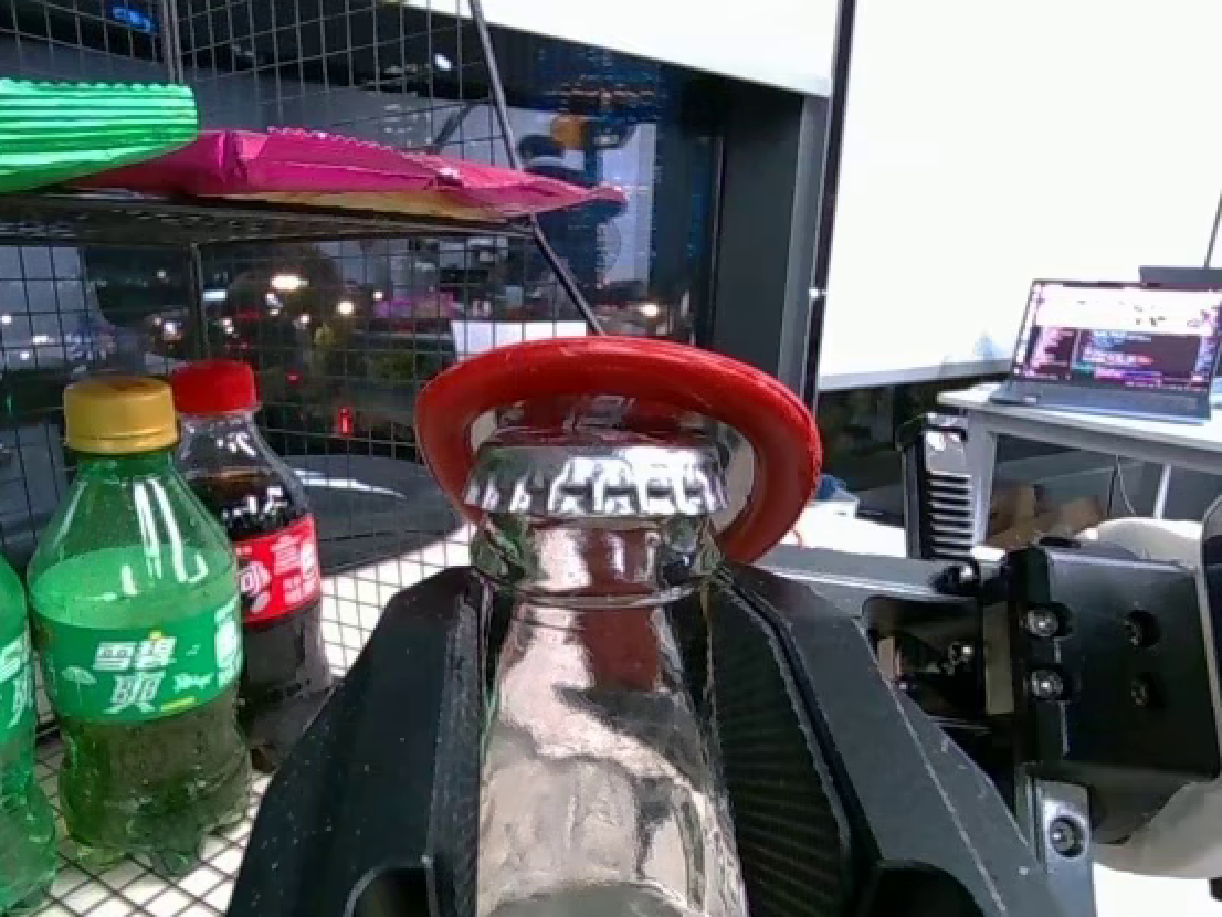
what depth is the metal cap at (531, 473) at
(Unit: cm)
9.2 cm
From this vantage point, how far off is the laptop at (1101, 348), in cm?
138.5 cm
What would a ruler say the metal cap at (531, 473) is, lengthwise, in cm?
2.7 cm
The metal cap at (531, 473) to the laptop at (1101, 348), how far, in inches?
63.7 in
